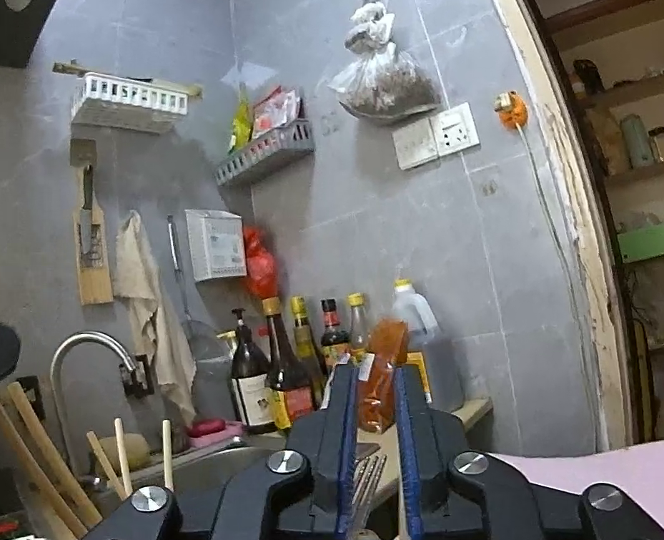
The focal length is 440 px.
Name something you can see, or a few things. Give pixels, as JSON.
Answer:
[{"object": "metal fork", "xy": [366, 491]}]

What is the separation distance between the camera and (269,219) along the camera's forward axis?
1.119m

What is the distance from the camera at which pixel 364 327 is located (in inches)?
36.01

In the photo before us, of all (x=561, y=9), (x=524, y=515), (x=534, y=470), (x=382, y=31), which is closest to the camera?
(x=524, y=515)

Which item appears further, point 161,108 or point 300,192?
point 300,192

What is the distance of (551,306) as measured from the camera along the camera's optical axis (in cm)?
68.5

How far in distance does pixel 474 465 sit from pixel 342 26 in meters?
1.055

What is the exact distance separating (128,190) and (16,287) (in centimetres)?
33.1

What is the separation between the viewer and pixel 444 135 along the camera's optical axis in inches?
31.03

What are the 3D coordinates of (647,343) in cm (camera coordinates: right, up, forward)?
(123.4, -30.0, 139.4)

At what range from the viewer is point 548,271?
687 millimetres

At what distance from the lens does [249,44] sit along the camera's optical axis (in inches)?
45.45

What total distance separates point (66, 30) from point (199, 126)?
44.5cm

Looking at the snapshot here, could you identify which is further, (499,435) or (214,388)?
(214,388)

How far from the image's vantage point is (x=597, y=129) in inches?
65.14

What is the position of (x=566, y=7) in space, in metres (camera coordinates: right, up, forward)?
(1.084, 1.250, 1.592)

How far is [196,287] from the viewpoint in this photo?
0.974 m

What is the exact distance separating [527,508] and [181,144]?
42.96 inches
